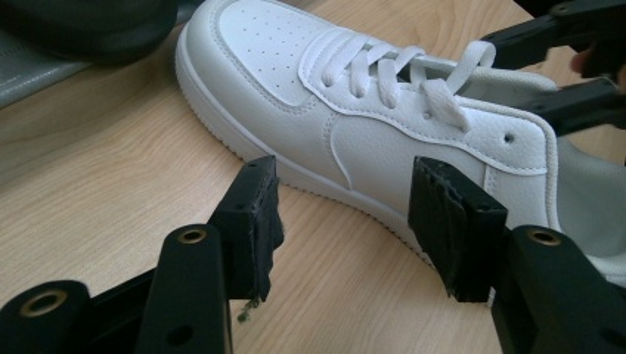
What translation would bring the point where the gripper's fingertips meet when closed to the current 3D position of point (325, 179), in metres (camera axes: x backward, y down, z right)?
(-0.067, -0.001, -0.003)

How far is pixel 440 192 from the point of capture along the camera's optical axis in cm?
8.5

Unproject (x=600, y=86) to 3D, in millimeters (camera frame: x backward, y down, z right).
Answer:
(-131, -38, 118)

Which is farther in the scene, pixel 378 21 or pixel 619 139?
pixel 619 139

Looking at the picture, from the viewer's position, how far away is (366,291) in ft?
0.614

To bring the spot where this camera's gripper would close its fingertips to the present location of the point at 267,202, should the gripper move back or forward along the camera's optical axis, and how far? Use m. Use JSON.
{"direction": "back", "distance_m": 0.023}

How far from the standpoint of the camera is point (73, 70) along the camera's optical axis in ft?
0.596

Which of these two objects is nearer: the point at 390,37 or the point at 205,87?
the point at 205,87

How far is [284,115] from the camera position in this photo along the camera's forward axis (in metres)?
0.162

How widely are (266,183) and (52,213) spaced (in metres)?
0.130

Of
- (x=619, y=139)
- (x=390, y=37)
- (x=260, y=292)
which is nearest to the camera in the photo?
(x=260, y=292)

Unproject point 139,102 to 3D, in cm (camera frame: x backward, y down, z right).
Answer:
(-19.2, -4.5, -10.5)

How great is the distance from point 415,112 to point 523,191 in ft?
0.183

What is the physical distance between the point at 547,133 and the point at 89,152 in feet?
0.713

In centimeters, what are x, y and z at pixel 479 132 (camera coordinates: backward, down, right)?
(-13.6, -1.9, 7.1)

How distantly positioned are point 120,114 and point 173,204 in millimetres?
64

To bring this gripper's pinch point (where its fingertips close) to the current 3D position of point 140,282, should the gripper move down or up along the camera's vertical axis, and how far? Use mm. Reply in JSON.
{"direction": "down", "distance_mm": 21}

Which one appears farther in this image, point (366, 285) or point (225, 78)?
point (366, 285)

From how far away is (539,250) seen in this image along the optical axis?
0.210ft

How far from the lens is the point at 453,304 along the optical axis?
0.661 ft

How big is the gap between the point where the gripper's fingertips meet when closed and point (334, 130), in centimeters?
5.2

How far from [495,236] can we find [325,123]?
10.1cm

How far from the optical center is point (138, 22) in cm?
17.4

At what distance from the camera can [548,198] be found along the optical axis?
0.133m

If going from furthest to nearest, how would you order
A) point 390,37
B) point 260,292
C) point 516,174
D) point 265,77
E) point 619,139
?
point 619,139, point 390,37, point 265,77, point 516,174, point 260,292

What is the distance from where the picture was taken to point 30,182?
0.513 ft

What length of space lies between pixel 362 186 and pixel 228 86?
8.8cm
